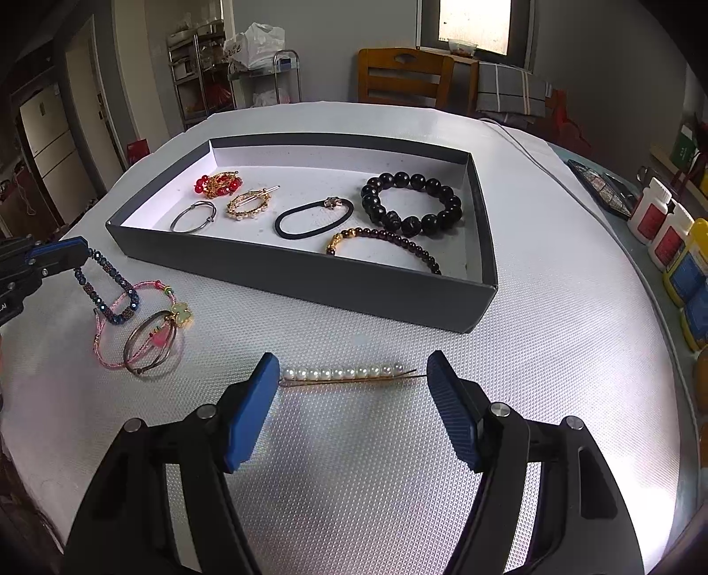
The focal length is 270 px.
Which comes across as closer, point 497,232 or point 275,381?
point 275,381

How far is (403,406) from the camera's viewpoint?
0.388 feet

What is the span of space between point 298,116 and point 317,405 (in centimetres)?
49.3

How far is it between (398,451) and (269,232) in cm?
16.8

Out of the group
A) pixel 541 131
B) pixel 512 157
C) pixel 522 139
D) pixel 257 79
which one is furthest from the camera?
pixel 257 79

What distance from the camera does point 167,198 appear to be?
0.23m

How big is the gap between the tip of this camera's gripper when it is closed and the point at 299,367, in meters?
0.03

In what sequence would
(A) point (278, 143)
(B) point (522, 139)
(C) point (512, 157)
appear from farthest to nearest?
(B) point (522, 139) > (C) point (512, 157) > (A) point (278, 143)

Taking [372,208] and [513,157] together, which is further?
[513,157]

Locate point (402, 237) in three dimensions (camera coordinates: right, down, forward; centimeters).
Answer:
(3.7, -3.7, 18.8)

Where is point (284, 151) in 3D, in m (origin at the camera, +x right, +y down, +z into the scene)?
(-0.071, -0.148, 0.257)

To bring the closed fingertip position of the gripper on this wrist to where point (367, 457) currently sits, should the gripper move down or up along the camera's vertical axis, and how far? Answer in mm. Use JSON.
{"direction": "down", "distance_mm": 37}

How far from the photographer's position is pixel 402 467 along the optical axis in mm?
100

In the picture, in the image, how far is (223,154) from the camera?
0.27 m

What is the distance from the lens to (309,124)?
38.1cm

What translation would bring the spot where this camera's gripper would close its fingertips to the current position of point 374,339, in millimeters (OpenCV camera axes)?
(11, -10, 13)

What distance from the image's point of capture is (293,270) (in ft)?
0.45

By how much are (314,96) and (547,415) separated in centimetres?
143.3

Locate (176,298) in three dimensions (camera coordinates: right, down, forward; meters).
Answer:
(-0.121, 0.006, 0.161)

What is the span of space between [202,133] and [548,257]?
0.60 meters

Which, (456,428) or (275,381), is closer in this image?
(456,428)

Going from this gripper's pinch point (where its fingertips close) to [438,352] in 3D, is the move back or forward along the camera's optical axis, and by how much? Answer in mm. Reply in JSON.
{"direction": "back", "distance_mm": 23}

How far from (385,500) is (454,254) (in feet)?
0.51

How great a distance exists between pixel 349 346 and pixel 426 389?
4.5cm

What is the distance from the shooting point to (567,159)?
13.84 inches

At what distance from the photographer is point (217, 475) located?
48mm

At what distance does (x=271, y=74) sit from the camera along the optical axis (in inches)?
33.39
